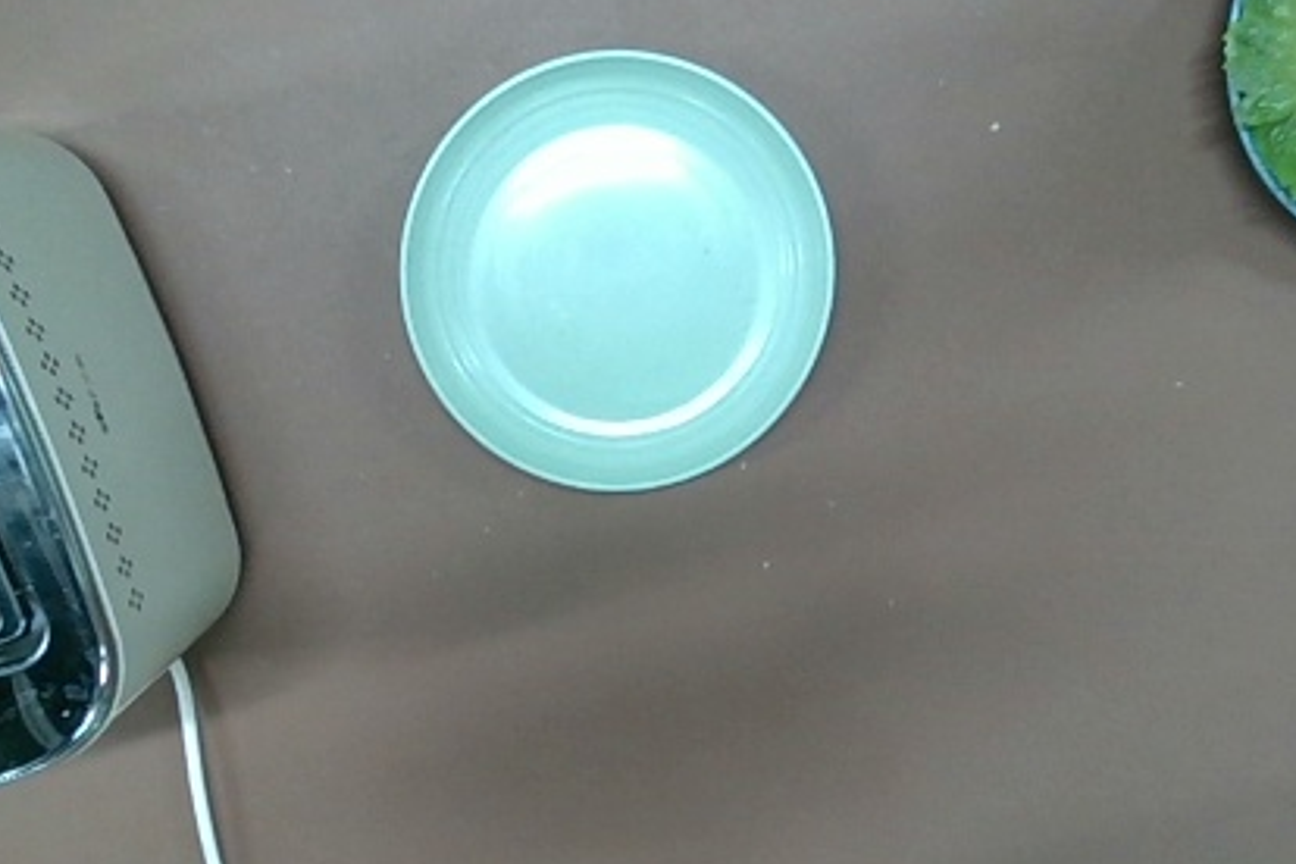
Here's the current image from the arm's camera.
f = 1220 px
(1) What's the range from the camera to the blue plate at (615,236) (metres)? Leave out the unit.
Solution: 0.571
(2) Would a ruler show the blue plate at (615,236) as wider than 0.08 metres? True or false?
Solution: True.
